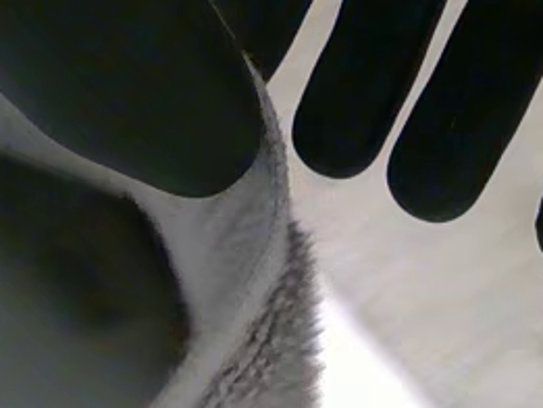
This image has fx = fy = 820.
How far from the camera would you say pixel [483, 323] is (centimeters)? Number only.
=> 57
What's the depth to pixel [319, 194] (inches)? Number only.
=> 24
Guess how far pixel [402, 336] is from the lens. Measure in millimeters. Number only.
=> 595
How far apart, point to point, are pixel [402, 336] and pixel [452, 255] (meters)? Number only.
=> 0.07
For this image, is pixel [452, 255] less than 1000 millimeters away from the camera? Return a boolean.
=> true
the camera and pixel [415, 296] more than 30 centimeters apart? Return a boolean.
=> true
